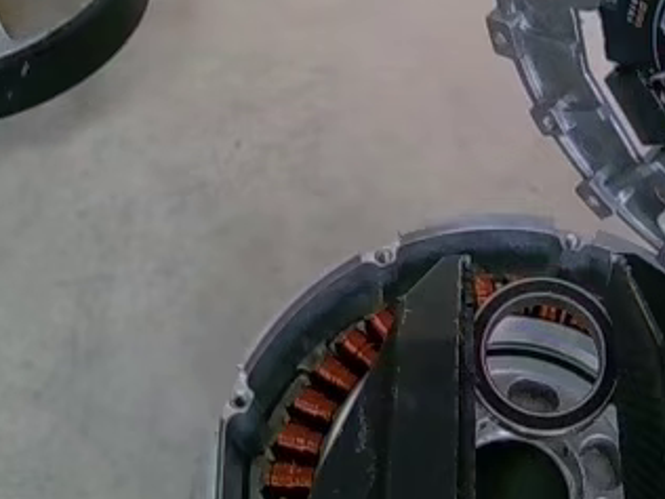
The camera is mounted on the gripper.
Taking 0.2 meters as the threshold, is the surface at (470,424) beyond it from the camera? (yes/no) no
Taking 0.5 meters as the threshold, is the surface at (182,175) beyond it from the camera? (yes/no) no
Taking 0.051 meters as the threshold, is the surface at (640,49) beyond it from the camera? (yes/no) yes
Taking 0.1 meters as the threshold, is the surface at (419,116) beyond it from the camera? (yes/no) yes
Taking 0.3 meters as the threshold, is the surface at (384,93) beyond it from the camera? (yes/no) no
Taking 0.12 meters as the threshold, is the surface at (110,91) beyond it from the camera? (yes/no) yes
